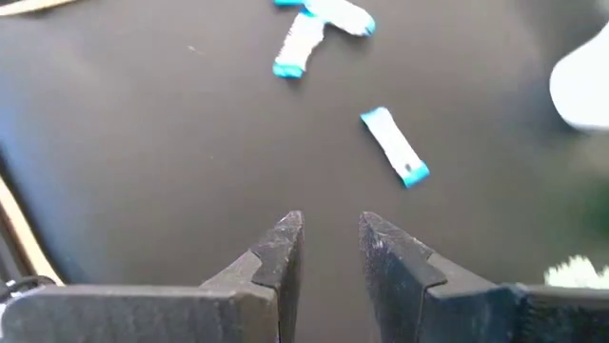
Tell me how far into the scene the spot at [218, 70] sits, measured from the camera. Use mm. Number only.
347

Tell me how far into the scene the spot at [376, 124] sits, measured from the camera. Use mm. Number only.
371

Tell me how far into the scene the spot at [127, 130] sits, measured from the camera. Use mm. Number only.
315

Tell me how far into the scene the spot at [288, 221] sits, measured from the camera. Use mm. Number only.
93

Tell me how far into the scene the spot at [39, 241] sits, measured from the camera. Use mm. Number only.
281

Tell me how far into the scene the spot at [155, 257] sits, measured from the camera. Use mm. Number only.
300

